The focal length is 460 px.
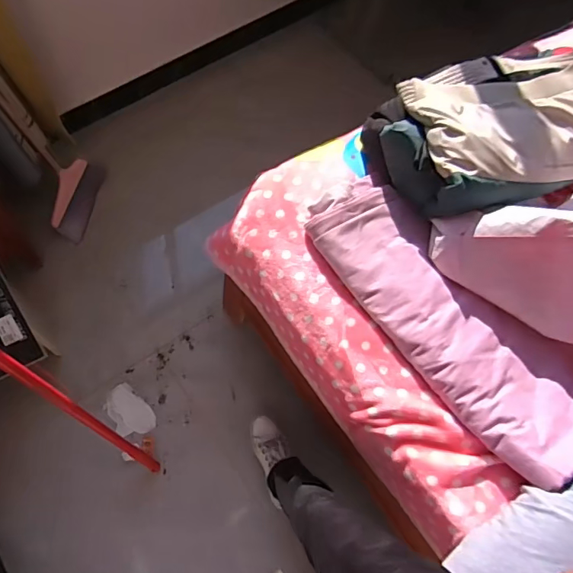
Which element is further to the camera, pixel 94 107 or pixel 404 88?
pixel 94 107

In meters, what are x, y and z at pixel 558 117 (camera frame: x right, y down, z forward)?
(0.489, -0.309, 0.946)

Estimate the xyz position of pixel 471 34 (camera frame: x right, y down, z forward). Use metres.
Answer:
(0.636, -0.894, 1.790)

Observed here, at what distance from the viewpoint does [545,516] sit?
71.0 centimetres

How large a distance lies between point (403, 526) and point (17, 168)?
1274 millimetres

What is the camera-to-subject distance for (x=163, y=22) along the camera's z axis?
57.41 inches

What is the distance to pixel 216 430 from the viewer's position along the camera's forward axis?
1.193m

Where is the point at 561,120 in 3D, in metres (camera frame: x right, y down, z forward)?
(0.494, -0.303, 0.943)

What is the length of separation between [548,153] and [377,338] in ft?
1.498

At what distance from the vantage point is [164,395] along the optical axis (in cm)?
120.5

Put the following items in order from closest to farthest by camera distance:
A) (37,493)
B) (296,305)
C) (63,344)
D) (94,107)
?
(296,305) → (37,493) → (63,344) → (94,107)

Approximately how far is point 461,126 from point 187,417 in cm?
91.1

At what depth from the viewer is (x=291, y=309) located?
89.3 centimetres

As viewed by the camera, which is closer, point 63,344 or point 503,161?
point 503,161

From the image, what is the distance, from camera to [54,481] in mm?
1087

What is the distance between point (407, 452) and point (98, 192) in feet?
3.749

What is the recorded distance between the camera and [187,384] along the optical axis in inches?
48.45

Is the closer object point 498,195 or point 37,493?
point 498,195

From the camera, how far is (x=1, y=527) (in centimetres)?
103.0

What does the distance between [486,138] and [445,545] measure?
691 millimetres

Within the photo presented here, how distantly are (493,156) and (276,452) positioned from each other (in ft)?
2.522

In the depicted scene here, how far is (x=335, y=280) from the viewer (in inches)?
34.44

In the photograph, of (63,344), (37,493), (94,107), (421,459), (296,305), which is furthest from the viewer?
(94,107)
